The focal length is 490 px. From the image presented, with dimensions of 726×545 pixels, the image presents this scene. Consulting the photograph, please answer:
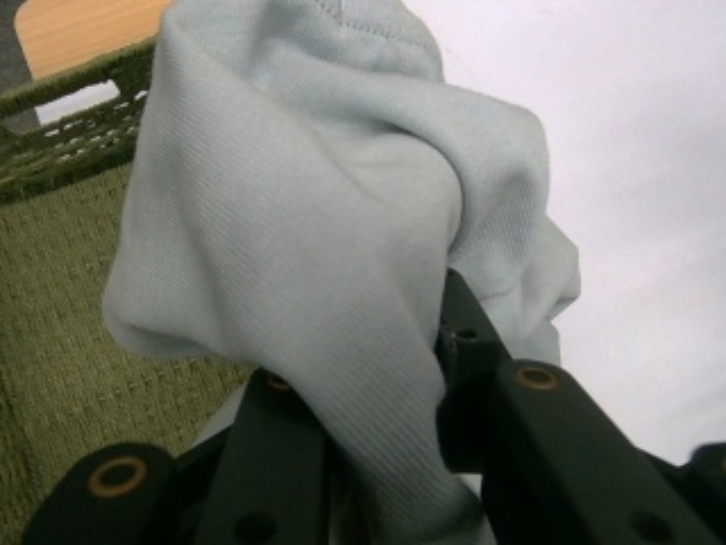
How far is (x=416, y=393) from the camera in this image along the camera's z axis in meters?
0.07

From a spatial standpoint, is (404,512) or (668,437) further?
(668,437)

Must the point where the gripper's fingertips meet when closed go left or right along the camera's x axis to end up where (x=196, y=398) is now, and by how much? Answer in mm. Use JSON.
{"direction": "left", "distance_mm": 130}

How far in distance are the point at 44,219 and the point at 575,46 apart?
48.4cm

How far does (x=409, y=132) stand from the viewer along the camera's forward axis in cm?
10.2

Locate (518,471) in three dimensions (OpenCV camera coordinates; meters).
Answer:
(0.020, 0.026, 0.066)

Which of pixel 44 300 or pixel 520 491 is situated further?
pixel 44 300

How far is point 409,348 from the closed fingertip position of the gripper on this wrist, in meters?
0.04

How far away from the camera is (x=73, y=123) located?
33.7cm

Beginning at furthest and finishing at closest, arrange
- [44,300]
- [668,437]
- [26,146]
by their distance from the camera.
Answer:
[668,437] > [44,300] > [26,146]

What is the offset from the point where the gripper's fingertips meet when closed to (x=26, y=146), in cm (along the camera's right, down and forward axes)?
(-24.3, -9.7, 22.1)

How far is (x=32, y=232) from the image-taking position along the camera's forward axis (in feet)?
1.23

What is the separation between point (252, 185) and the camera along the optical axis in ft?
0.24

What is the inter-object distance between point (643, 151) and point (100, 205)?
0.47m

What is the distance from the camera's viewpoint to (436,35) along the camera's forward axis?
1.460ft

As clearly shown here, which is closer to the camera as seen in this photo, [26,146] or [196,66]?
[196,66]

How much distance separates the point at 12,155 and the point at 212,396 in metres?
0.23

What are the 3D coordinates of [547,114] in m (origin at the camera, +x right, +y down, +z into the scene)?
(0.163, -0.140, 0.446)

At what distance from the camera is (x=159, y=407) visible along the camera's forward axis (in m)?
0.36

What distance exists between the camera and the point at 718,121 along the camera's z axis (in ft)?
1.52

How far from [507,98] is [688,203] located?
0.606 ft

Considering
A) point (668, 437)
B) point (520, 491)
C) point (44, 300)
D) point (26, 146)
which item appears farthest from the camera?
point (668, 437)

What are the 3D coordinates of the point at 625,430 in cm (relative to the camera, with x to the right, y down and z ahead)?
(21.4, 12.9, 41.4)

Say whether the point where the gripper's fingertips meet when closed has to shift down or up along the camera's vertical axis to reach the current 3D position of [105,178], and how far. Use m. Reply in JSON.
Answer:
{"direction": "up", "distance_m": 0.084}

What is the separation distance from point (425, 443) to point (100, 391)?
364 millimetres

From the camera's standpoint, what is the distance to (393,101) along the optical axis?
0.10m

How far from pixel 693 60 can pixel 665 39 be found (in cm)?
3.1
